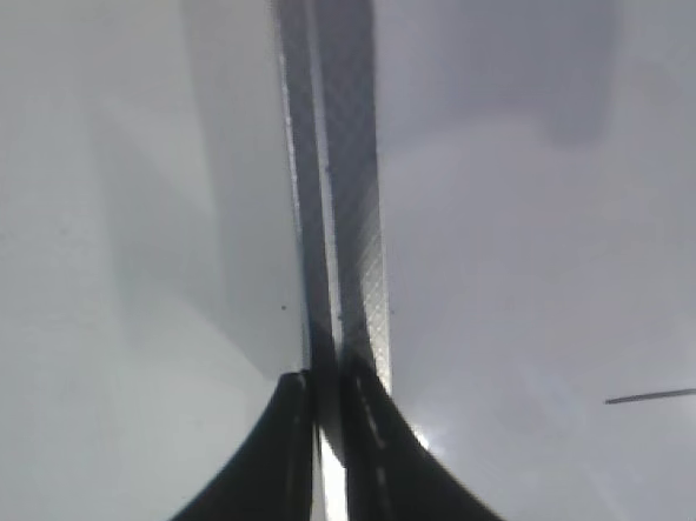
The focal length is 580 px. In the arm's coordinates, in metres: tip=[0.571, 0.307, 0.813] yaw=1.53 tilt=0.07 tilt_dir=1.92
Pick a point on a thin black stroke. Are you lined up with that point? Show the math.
Thin black stroke: pixel (687, 391)
Where the gripper would land: (325, 374)
Gap right in the image: about 0.092 m
Gap up in the image: about -0.006 m
Image right, in the arm's axes = (cos(yaw), sin(yaw)) = (cos(1.53), sin(1.53)) = (0.041, 0.999)
Image up, in the arm's axes = (-sin(yaw), cos(yaw)) = (-0.999, 0.041)
Move = gap right * image right + gap up * image up = 0.092 * (0.041, 0.999) + (-0.006) * (-0.999, 0.041) = (0.010, 0.092) m
Target = tip + move = (0.571, 0.307) + (0.010, 0.092) = (0.581, 0.399) m
Distance to move = sqrt(0.010^2 + 0.092^2) = 0.093 m
Lined up (within 0.02 m)? 0.093 >= 0.02, so no
